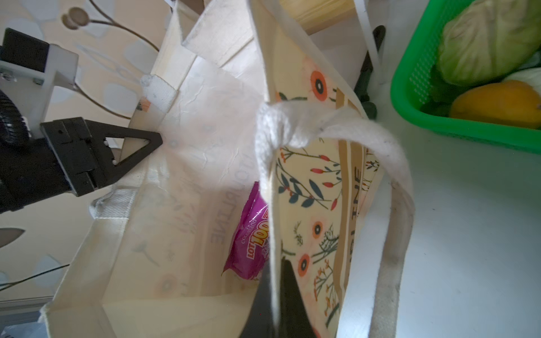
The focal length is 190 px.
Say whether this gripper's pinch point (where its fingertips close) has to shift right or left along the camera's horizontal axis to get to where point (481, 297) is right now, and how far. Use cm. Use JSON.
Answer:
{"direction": "right", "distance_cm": 23.5}

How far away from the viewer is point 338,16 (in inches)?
10.68

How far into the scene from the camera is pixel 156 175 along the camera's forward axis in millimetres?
264

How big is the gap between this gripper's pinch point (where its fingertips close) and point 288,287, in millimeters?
26

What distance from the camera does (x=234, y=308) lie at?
0.894 feet

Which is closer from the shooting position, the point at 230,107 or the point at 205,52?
the point at 205,52

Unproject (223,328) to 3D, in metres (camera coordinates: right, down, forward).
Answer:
(-0.070, 0.196, 0.242)

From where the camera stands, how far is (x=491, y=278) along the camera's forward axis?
21.6cm

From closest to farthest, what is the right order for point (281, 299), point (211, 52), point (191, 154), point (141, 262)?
1. point (281, 299)
2. point (211, 52)
3. point (141, 262)
4. point (191, 154)

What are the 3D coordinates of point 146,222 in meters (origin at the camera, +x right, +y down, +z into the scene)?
(-0.173, 0.072, 0.248)

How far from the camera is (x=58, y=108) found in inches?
14.65

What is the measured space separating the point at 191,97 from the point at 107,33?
1.039ft

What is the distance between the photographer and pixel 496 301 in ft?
0.687

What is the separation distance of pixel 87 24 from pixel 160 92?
0.299 m

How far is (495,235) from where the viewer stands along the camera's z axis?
224mm

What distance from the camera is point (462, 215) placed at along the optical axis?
0.247m

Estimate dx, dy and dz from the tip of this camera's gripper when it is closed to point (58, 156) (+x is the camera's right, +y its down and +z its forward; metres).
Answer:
(-0.190, -0.057, 0.070)

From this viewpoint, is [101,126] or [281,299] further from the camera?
[101,126]

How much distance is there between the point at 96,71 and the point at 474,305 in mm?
709

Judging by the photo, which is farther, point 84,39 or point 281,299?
point 84,39

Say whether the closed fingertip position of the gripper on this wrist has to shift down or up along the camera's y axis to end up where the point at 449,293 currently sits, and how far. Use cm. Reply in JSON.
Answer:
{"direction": "down", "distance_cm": 9.9}

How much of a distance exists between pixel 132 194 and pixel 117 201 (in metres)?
0.015

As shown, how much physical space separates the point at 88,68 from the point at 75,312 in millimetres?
414

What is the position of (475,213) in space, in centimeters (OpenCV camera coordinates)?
(25.2, 5.8, 24.0)

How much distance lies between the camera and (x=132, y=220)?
0.786 feet

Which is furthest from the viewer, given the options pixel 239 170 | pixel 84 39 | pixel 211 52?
pixel 84 39

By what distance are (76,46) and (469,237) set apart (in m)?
0.705
